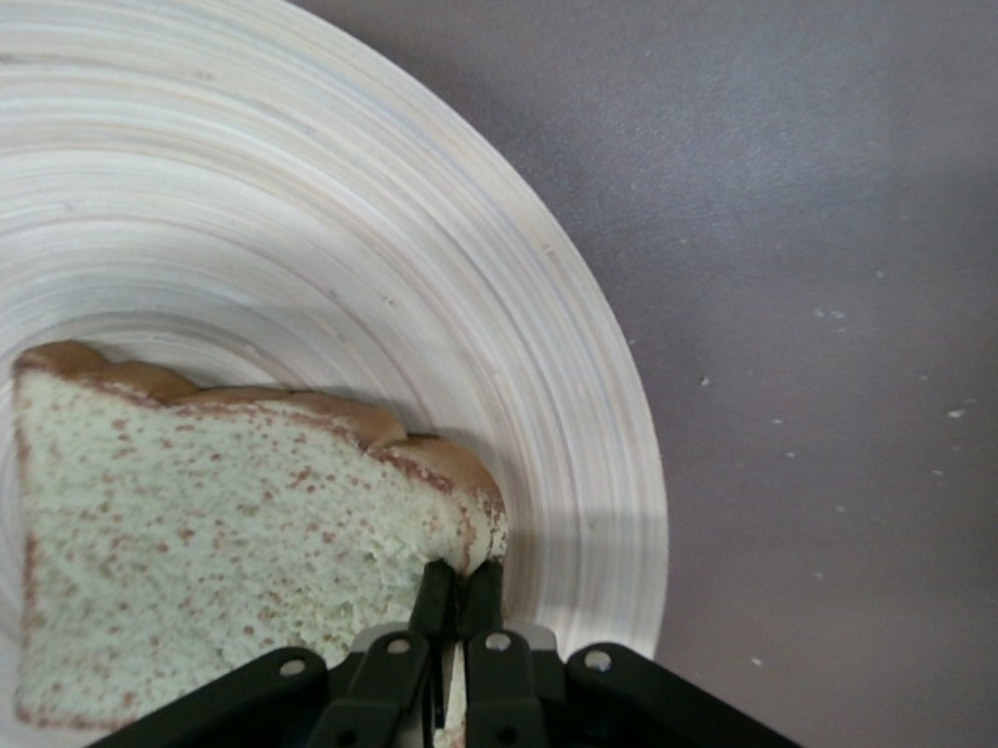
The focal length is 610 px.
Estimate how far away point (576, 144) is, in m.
0.173
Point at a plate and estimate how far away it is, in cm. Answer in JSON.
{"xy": [240, 203], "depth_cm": 15.9}
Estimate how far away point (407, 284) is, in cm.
15.4
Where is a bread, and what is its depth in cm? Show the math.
Pixel: (212, 529)
Edges: (27, 535), (508, 533)
Span in pixels = sqrt((508 - 27)**2 + (535 - 533)**2) = 481 px
True span ~ 13.6 cm
Distance from the camera = focal length * true span / span in pixels = 610 * 13.6 / 481 = 17.2 cm
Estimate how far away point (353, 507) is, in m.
0.161
